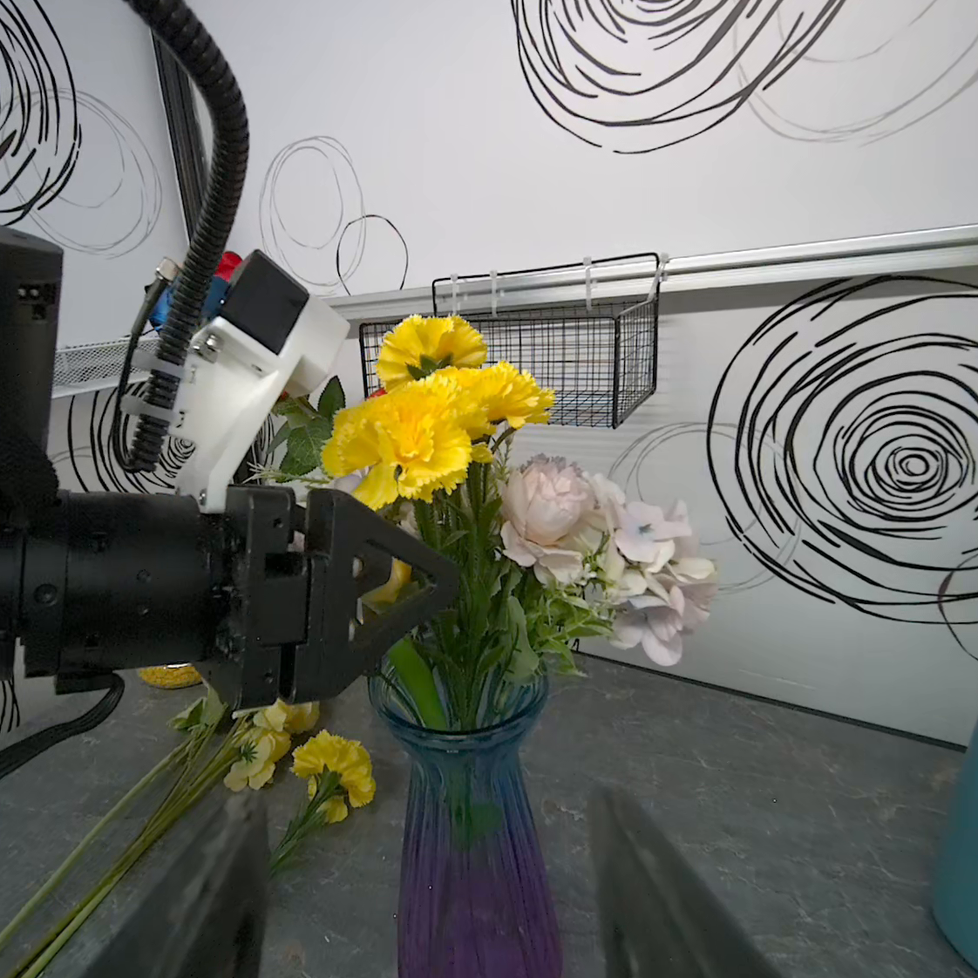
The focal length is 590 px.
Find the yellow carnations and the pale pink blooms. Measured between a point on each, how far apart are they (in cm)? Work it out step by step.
Yellow carnations: at (424, 425), depth ≈ 24.0 cm
Pale pink blooms: at (551, 506), depth ≈ 28.4 cm
Gap in the image plane ≈ 6.9 cm
Depth gap = 28.4 - 24.0 = 4.4 cm
Distance = √(gap in the image plane² + depth gap²) = √(6.9² + 4.4²) = 8.2 cm
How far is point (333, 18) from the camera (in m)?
0.72
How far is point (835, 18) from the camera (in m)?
0.48
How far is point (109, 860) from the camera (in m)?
0.51
